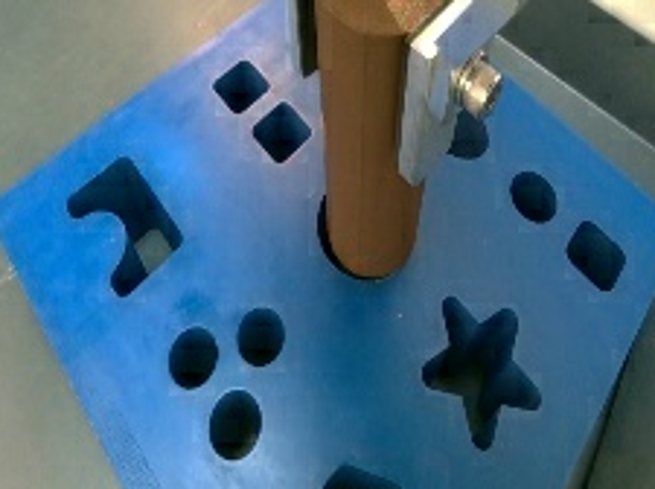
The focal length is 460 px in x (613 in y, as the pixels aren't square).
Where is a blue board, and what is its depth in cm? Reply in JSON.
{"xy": [234, 382], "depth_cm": 17.2}
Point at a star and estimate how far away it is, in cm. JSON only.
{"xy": [478, 365], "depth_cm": 21.8}
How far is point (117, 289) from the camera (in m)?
0.191
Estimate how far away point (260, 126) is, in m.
0.231
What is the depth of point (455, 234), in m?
0.206
